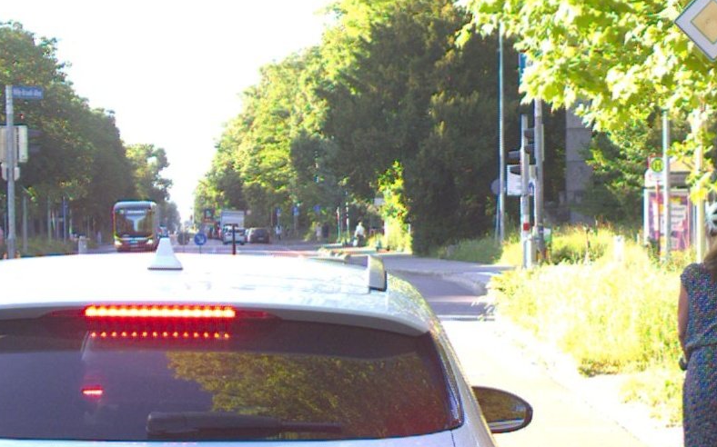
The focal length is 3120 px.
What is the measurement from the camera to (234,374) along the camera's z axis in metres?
6.44

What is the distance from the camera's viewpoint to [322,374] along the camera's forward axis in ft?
21.2

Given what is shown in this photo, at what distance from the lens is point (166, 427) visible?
20.4 feet

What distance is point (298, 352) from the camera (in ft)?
21.3

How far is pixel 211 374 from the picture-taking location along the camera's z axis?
6440 millimetres

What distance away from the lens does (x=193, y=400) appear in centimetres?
617

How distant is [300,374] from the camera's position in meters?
6.45

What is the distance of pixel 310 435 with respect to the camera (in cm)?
619
